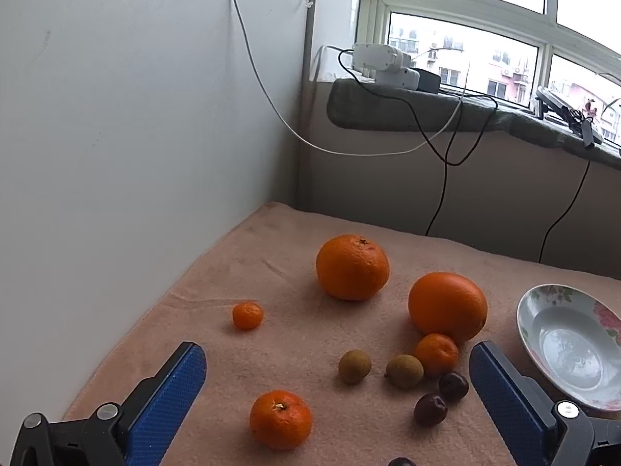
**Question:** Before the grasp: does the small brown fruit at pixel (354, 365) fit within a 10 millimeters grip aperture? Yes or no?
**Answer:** no

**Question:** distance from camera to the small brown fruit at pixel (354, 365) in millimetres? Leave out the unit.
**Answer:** 227

